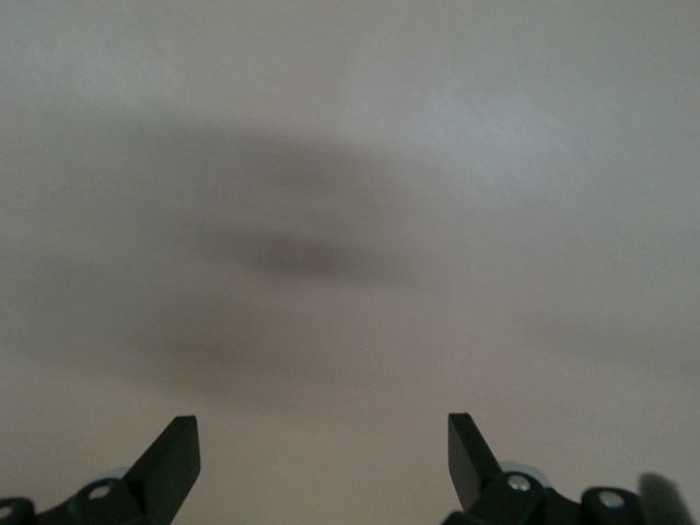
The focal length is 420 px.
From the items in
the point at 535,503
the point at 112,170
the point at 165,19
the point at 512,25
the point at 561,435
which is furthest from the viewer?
the point at 561,435

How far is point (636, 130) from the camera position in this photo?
35.0cm

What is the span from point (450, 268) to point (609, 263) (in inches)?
5.65

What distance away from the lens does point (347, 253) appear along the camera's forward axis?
40.5cm

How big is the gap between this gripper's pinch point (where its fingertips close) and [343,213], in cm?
25.4

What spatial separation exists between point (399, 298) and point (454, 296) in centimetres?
5.2

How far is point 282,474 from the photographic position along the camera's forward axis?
486 millimetres

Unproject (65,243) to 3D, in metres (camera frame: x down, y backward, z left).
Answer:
(-0.022, -0.434, 0.297)

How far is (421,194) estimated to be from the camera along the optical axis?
382mm

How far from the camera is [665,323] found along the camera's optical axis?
39.2 cm

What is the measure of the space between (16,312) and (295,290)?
0.317 meters

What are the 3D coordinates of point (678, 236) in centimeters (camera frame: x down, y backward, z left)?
(-2.4, -37.0, -28.8)

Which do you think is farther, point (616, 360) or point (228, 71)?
point (616, 360)

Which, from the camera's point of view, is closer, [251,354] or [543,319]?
[543,319]

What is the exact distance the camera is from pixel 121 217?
41.9cm

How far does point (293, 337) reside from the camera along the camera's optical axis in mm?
436

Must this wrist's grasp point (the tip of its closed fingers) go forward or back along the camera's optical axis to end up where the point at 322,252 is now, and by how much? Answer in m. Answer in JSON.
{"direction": "forward", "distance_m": 0.243}

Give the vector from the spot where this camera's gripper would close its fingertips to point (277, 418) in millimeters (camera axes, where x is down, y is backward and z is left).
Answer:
(110, -301, 72)

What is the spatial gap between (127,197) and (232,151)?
0.119 meters

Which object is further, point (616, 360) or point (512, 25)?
point (616, 360)

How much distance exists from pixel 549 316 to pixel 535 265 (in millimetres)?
54

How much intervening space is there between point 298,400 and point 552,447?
27.4 cm

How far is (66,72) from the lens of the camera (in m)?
0.384

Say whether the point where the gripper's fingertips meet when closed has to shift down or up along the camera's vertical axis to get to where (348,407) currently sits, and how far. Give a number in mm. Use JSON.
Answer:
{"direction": "down", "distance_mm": 93}

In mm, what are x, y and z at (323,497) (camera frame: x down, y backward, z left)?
(271, -490, 34)

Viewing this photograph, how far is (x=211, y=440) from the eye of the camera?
0.483m

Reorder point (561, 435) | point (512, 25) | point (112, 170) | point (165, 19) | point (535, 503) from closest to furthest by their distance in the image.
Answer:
1. point (535, 503)
2. point (512, 25)
3. point (165, 19)
4. point (112, 170)
5. point (561, 435)
